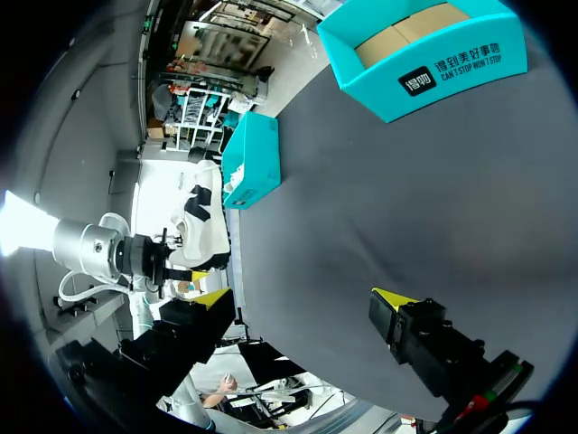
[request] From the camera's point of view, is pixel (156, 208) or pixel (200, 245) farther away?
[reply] pixel (156, 208)
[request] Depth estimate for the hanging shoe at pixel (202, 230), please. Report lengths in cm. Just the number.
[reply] 32.0
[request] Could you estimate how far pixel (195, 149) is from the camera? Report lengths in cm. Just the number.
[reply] 401.6
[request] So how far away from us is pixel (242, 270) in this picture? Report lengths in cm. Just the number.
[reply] 97.8
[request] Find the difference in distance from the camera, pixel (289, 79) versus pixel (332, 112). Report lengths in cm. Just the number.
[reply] 174.6
